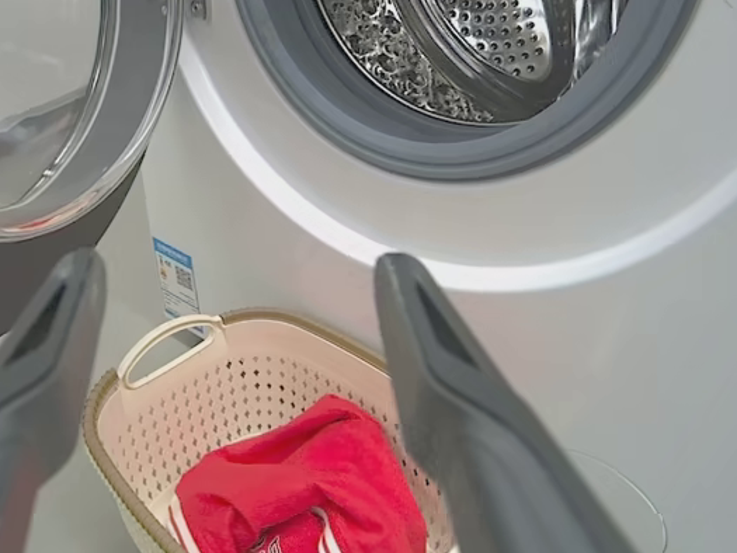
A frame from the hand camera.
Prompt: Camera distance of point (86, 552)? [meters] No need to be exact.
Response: The depth is 0.58 m.

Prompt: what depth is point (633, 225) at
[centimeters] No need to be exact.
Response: Roughly 46 cm.

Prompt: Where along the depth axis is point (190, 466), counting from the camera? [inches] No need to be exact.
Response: Estimated at 24 in.

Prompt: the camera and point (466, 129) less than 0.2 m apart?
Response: No

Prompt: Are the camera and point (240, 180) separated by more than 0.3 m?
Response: Yes

